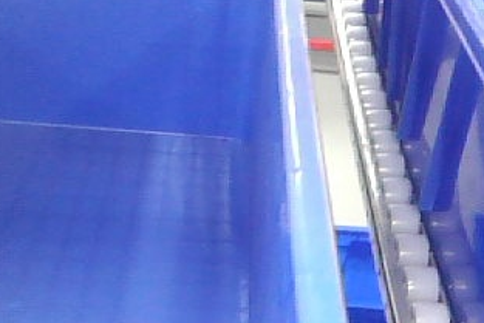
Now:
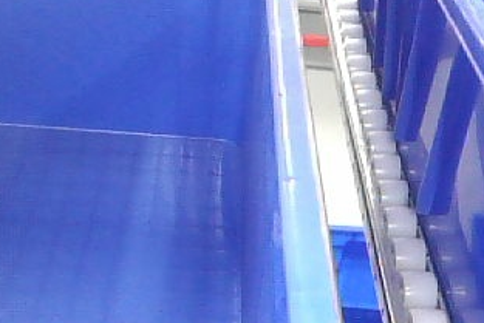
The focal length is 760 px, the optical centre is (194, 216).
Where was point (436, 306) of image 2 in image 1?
[438, 300]
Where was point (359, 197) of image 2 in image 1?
[363, 195]
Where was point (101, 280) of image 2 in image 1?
[112, 273]
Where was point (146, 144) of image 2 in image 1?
[155, 142]
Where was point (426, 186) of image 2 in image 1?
[428, 183]
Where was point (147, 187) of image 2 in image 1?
[157, 184]
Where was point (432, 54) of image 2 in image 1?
[435, 56]
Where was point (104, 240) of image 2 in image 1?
[115, 234]
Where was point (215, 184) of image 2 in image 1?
[223, 181]
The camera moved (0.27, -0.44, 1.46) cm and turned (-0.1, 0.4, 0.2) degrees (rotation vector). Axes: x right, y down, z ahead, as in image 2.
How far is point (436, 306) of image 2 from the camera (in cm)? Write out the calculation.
Match in image 1: (438, 300)
Lens distortion: small
Without the rotation = (438, 300) rotated by (0.1, -0.4, -0.2) degrees = (432, 298)
Shift in y = 298 - 306 = -8 px, too small to triangulate
Depth by eye ~ 49.4 cm
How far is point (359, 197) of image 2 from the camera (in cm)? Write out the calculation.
Match in image 1: (363, 195)
Lens distortion: small
Without the rotation = (363, 195) rotated by (0.1, -0.4, -0.2) degrees = (357, 193)
Shift in y = 193 - 197 = -4 px, too small to triangulate
Depth by eye ~ 61.5 cm
